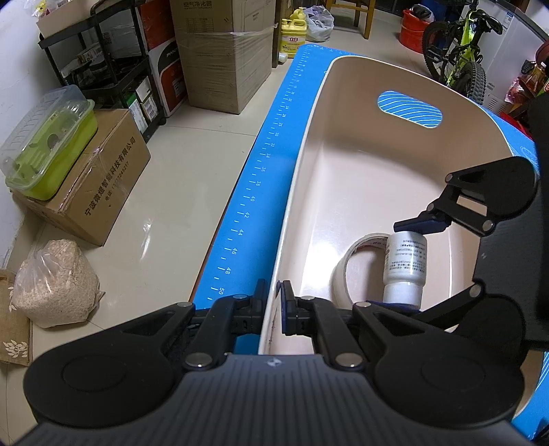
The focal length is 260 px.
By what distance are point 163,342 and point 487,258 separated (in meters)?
0.155

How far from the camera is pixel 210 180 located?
836mm

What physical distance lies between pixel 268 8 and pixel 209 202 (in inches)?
32.37

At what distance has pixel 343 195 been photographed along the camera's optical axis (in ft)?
0.882

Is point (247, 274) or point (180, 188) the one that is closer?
point (247, 274)

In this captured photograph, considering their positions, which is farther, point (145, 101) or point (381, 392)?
point (145, 101)

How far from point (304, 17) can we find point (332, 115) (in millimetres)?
1486

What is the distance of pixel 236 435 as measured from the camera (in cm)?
3.4

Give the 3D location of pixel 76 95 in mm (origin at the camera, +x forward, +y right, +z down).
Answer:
(509, -587, -381)

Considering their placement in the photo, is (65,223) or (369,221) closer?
(369,221)

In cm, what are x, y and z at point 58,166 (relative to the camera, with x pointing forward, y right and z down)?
(49.3, -58.5, -15.7)

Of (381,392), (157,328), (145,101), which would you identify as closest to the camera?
(381,392)

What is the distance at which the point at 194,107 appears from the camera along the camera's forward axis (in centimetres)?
101.1

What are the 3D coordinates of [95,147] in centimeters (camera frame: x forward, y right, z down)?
(58.9, -52.7, -22.4)

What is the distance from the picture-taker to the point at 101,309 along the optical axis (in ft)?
2.014

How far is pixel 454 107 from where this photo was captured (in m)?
0.214

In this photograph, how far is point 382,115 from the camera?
0.258 metres

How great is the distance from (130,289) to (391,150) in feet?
2.421

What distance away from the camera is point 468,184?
0.462 ft

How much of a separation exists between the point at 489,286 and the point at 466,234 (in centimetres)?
17.0

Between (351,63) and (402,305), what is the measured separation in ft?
0.748

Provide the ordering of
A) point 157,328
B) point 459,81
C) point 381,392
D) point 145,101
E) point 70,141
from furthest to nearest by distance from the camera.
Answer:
point 145,101
point 459,81
point 70,141
point 157,328
point 381,392

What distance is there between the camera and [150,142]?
908 millimetres
